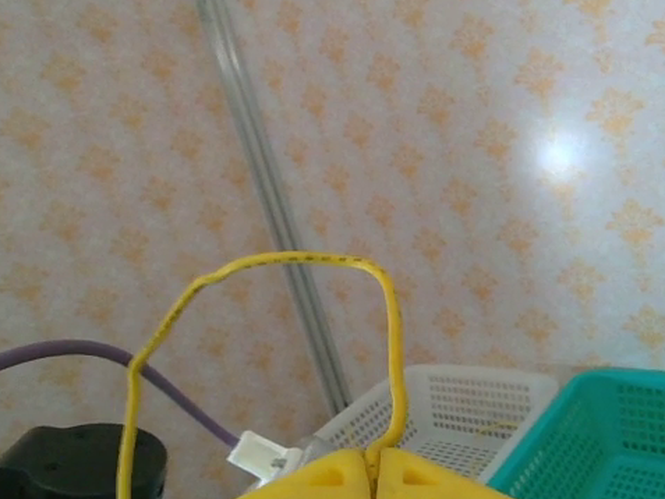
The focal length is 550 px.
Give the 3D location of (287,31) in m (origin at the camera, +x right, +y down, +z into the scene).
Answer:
(-0.066, -0.330, 0.847)

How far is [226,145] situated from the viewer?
92.9 centimetres

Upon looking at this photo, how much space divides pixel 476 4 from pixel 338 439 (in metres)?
0.565

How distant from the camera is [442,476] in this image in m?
0.078

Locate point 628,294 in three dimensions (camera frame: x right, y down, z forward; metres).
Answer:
(0.340, 0.052, 0.598)

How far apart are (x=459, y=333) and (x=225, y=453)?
16.71 inches

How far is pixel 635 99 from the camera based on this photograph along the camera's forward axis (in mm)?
534

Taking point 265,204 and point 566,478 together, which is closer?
point 566,478

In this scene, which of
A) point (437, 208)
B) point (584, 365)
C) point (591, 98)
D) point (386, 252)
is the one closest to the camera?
point (591, 98)

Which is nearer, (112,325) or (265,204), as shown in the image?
(112,325)

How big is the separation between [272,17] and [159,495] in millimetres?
777

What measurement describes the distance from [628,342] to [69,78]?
2.625ft

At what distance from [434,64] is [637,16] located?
0.243m

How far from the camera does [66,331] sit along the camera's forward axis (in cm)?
74.7

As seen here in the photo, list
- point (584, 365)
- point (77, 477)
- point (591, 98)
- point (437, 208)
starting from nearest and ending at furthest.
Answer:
1. point (77, 477)
2. point (591, 98)
3. point (584, 365)
4. point (437, 208)

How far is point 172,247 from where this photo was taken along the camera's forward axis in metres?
0.854

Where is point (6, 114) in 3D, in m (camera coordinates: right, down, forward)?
(-0.408, -0.168, 0.723)

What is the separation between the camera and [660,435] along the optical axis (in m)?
0.587

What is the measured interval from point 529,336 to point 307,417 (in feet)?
1.520

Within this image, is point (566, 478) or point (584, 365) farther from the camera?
point (584, 365)

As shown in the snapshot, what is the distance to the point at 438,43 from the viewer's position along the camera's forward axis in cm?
67.4

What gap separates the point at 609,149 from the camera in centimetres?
56.6

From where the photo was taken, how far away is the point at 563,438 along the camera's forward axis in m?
0.579
